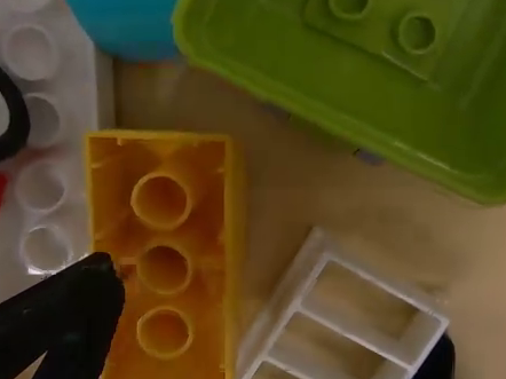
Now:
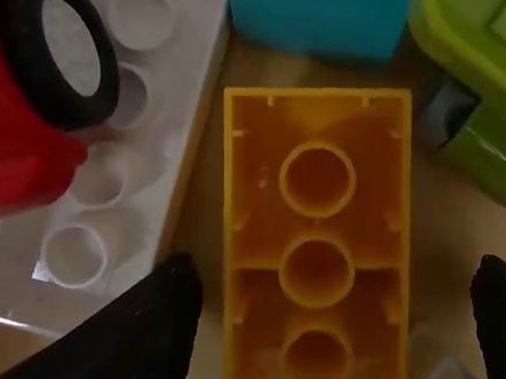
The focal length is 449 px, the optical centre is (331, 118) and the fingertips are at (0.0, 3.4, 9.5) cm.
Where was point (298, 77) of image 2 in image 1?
[177, 82]
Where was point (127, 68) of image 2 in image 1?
[34, 96]
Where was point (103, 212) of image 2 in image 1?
[57, 212]
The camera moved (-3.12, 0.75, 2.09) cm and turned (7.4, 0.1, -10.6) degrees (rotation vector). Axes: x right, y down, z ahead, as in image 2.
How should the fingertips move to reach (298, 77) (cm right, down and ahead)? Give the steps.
Same point in image 1: (177, 82)
Lens distortion: small
Without the rotation = (177, 82) rotated by (-7.4, -0.1, 10.6) degrees = (181, 112)
Disparity in x = 181 − 298 = -117 px
Pixels from centre = 181 − 331 = -150 px
Depth = (focal length × move right − pixels from centre × move ahead) / disparity = (449 × (-3.12) − (-150) × 2.09) / (-117) = (-1400.88 − (-313.5)) / (-117) = -1087.38 / (-117) = 9.3 cm
Right of the camera = (x − centre x) × depth / focal length = (298 − 331) × 9.3 / 449 = -0.7 cm
Down from the camera = (y − centre y) × depth / focal length = (77 − 118) × 9.3 / 449 = -0.8 cm
From the fingertips = (right, down, depth) − fingertips = (-0.7, -0.8, 9.3) − (0.0, 3.4, 9.5) = (-0.7, -4.2, -0.2) cm
Between the fingers? no
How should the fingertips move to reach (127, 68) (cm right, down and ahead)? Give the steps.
Same point in image 1: (34, 96)
Lens distortion: small
Without the rotation = (34, 96) rotated by (-7.4, -0.1, 10.6) degrees = (38, 100)
Disparity in x = 38 − 127 = -89 px
Pixels from centre = 38 − 331 = -293 px
Depth = (focal length × move right − pixels from centre × move ahead) / disparity = (449 × (-3.12) − (-293) × 2.09) / (-89) = (-1400.88 − (-612.37)) / (-89) = -788.51 / (-89) = 8.9 cm
Right of the camera = (x − centre x) × depth / focal length = (127 − 331) × 8.9 / 449 = -4.0 cm
Down from the camera = (y − centre y) × depth / focal length = (68 − 118) × 8.9 / 449 = -1.0 cm
From the fingertips = (right, down, depth) − fingertips = (-4.0, -1.0, 8.9) − (0.0, 3.4, 9.5) = (-4.0, -4.4, -0.6) cm
Between the fingers? no
